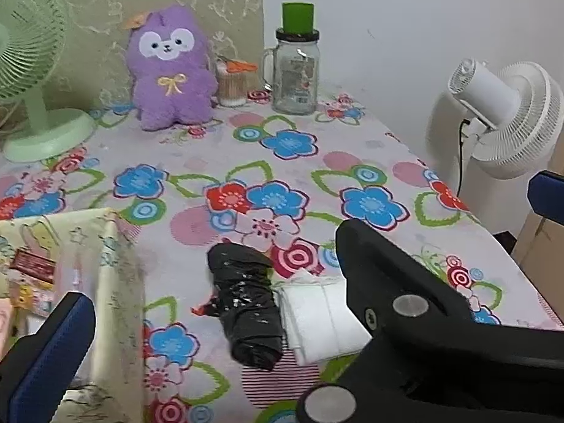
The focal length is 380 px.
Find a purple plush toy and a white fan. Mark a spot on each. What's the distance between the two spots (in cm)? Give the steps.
Purple plush toy: pixel (175, 87), depth ≈ 57.4 cm
White fan: pixel (518, 104), depth ≈ 63.7 cm
Gap across the image ≈ 70.8 cm
Depth gap = 63.7 − 57.4 = 6.3 cm
Distance = √(gap across the image² + depth gap²) = √(70.8² + 6.3²) = 71.1 cm
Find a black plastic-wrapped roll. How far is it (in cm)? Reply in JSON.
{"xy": [243, 300], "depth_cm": 28.6}
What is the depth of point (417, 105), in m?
0.834
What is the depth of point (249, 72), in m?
0.642
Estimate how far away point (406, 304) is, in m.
0.062
